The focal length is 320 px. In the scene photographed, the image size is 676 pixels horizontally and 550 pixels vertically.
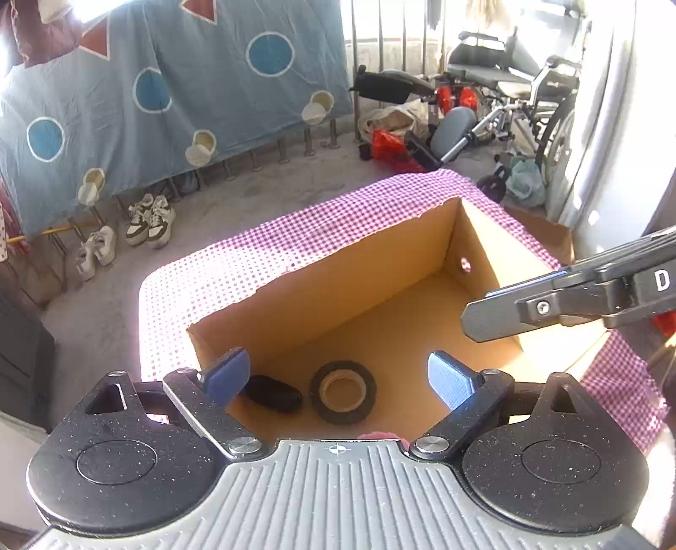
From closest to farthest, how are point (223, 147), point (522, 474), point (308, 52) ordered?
point (522, 474) < point (308, 52) < point (223, 147)

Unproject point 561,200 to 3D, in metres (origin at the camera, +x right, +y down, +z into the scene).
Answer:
(0.867, -0.304, 0.984)

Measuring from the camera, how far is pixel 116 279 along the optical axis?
105.5cm

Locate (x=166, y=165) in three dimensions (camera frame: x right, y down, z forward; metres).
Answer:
(-0.762, -0.499, 1.191)

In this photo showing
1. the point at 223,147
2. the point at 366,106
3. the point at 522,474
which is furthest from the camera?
the point at 366,106

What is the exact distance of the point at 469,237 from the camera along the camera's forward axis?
0.327m

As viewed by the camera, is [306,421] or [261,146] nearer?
[306,421]

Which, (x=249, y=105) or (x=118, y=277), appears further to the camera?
(x=249, y=105)

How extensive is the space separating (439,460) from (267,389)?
0.263 metres

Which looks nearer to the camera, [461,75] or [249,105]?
[461,75]

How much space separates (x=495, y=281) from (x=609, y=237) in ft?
3.224

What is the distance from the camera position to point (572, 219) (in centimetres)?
95.0

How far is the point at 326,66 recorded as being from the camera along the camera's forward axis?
119.7 cm

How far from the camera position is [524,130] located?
1.029 metres

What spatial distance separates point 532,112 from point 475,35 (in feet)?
1.729

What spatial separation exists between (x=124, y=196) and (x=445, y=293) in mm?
1454

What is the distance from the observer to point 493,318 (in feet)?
0.607

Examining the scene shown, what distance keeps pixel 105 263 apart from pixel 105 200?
323 mm

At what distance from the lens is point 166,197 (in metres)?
1.300

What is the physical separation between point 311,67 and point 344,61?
0.543 ft

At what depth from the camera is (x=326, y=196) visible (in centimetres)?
127.7

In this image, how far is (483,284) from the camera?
337 mm

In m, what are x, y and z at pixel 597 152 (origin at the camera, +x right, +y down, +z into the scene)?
(0.873, -0.424, 0.738)
